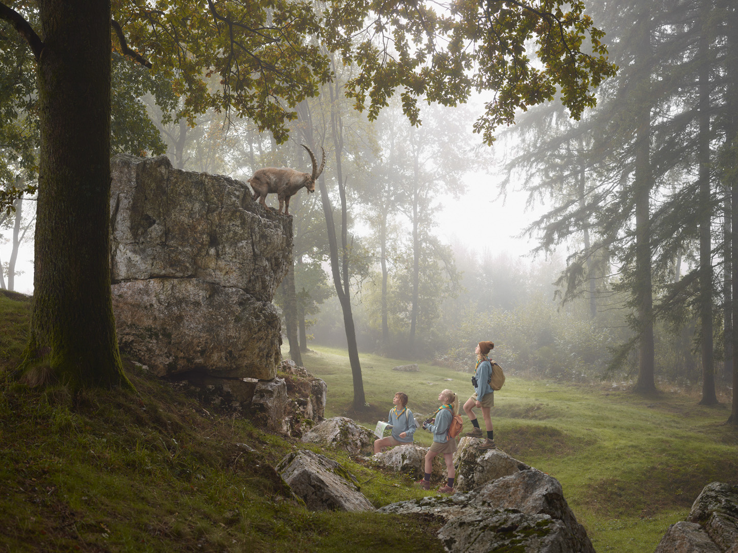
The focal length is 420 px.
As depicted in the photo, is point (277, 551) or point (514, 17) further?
point (514, 17)

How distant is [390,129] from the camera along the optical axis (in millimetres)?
34931

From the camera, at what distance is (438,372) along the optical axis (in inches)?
932

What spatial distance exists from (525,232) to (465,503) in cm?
2351

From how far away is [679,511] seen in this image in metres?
8.12

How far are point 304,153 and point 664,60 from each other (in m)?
16.9

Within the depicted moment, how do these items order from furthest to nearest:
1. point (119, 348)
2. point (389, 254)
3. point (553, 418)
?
point (389, 254)
point (553, 418)
point (119, 348)

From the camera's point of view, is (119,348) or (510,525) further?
(119,348)

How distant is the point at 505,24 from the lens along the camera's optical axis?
718 cm

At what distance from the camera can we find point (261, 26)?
377 inches

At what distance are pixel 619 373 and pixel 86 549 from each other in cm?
2415

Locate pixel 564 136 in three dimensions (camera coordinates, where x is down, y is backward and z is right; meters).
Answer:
(-8.32, -24.86, 11.58)

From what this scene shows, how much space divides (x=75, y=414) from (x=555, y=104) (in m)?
29.6

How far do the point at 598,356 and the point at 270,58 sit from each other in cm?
2310

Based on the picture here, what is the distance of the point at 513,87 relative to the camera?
7700 mm

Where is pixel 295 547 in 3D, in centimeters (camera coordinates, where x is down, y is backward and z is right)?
(233, -358, -64)

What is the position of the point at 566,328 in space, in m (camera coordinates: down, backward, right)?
(3.34, -26.85, 12.63)

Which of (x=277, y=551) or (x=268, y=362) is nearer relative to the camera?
(x=277, y=551)

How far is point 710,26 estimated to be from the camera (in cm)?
1509

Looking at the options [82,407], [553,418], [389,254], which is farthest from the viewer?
[389,254]

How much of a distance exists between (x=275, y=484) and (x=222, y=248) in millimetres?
4451

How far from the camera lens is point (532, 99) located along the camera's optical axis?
7.59m

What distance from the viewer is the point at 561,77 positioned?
7.30m
